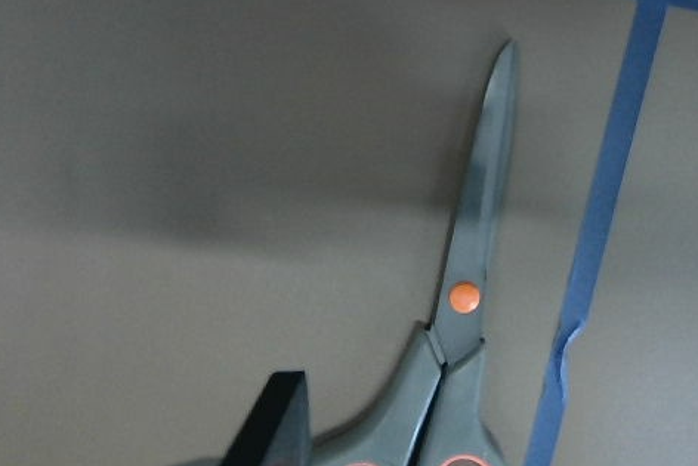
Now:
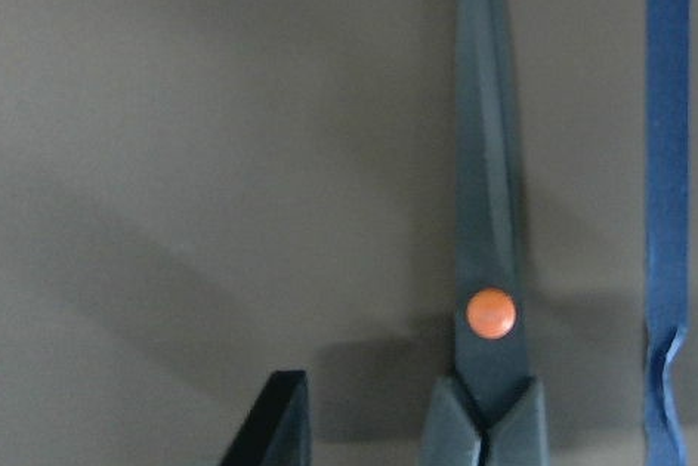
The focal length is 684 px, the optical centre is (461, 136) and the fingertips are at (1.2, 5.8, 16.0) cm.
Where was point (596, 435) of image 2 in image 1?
[513, 381]
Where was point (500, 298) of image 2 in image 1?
[472, 289]
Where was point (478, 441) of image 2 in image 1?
[439, 373]
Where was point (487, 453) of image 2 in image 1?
[443, 380]
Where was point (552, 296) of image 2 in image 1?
[505, 291]
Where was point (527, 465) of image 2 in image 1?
[467, 392]
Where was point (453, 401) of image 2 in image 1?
[427, 347]
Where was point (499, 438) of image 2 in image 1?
[452, 373]
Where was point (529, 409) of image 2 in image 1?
[475, 359]
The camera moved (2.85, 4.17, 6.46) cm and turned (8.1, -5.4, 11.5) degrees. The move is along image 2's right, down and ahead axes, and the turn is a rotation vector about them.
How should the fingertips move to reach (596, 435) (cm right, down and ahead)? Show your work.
Same point in image 1: (513, 381)
Lens distortion: small
With the camera's turn undone = (513, 381) rotated by (-8.1, 5.4, -11.5) degrees = (646, 477)
Shift in x = 646 − 596 = 50 px
Pixels from centre = 646 − 461 = 185 px
Depth = (focal length × move right − pixels from centre × move ahead) / shift = (684 × 2.85 − 185 × 6.46) / 50 = (1949.4 − 1195.1) / 50 = 754.3 / 50 = 15.1 cm
Right of the camera = (x − centre x) × depth / focal length = (596 − 461) × 15.1 / 684 = 3.0 cm
Down from the camera = (y − centre y) × depth / focal length = (435 − 136) × 15.1 / 684 = 6.6 cm
Offset = (right, down, depth) − fingertips = (3.0, 6.6, 15.1) − (1.2, 5.8, 16.0) = (1.8, 0.8, -0.9) cm
Between the fingers? yes
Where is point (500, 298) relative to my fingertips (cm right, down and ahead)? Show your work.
Same point in image 1: (472, 289)
Lens distortion: small
With the camera's turn undone = (472, 289) rotated by (-8.1, 5.4, -11.5) degrees = (580, 383)
Shift in y = 383 − 298 = 85 px
Pixels from centre = 383 − 136 = 247 px
Depth = (focal length × move down − pixels from centre × move ahead) / shift = (684 × 4.17 − 247 × 6.46) / 85 = (2852.28 − 1595.62) / 85 = 1256.66 / 85 = 14.8 cm
Right of the camera = (x − centre x) × depth / focal length = (500 − 461) × 14.8 / 684 = 0.8 cm
Down from the camera = (y − centre y) × depth / focal length = (298 − 136) × 14.8 / 684 = 3.5 cm
Offset = (right, down, depth) − fingertips = (0.8, 3.5, 14.8) − (1.2, 5.8, 16.0) = (-0.4, -2.3, -1.2) cm
Between the fingers? no
